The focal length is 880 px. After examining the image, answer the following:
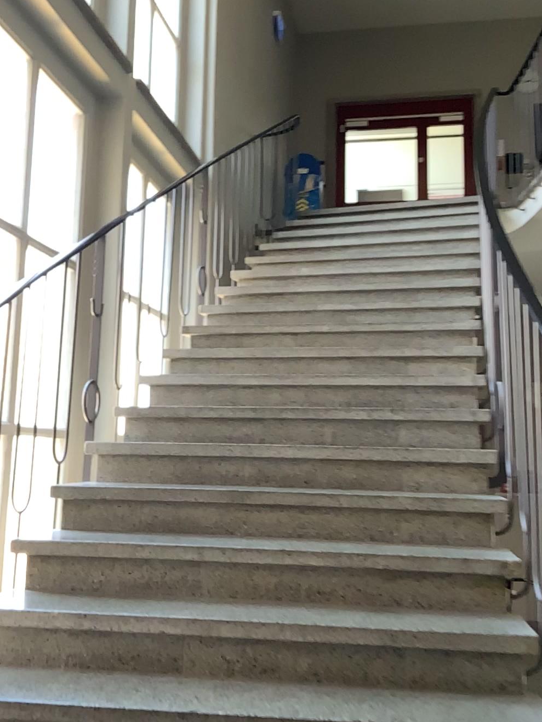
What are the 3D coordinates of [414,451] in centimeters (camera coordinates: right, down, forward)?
(57, 36, 356)

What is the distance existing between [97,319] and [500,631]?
190 cm

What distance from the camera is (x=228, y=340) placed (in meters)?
4.70

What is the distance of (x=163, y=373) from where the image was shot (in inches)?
175

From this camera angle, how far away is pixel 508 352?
3.26 m

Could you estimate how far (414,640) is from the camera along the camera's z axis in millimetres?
2471

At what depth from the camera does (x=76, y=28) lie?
13.0ft

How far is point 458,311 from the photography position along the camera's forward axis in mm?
4742

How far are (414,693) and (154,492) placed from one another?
52.4 inches

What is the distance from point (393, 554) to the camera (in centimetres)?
278

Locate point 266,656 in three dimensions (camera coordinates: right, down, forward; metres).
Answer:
(-0.02, 0.80, 2.47)

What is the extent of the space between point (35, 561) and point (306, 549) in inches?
34.9

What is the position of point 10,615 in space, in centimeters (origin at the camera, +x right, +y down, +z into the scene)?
(-75, 73, 258)

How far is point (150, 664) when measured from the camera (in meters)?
2.48

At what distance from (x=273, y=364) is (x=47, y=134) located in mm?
1603

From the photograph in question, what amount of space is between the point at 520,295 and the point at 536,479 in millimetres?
774

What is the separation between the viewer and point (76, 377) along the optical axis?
3455mm
